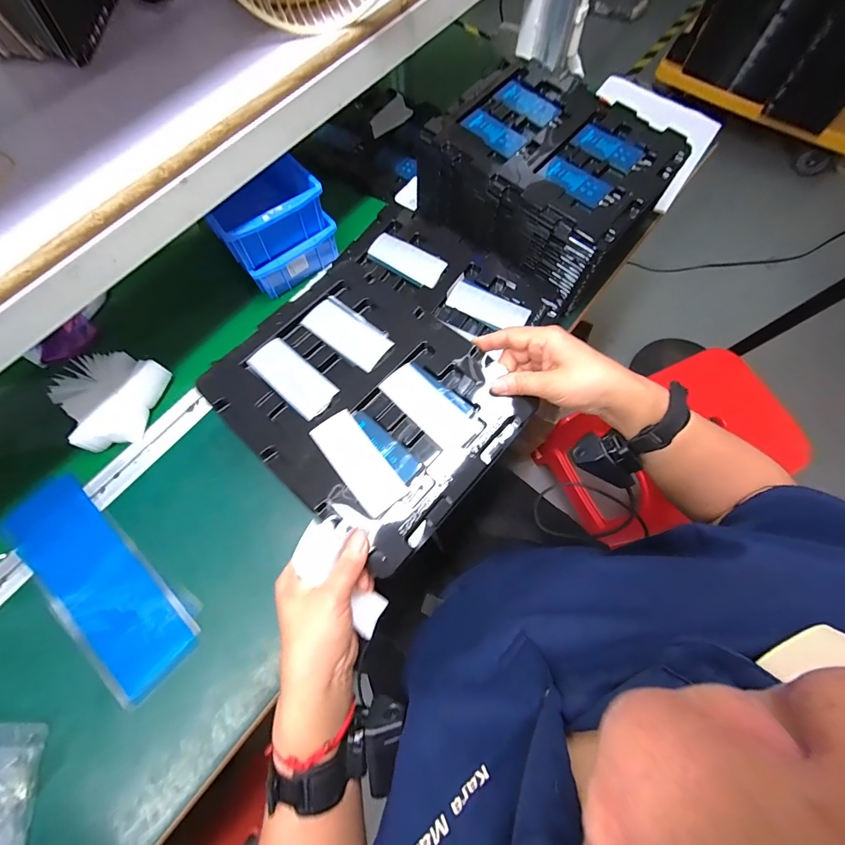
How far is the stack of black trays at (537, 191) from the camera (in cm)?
51.3
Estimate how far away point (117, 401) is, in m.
0.444
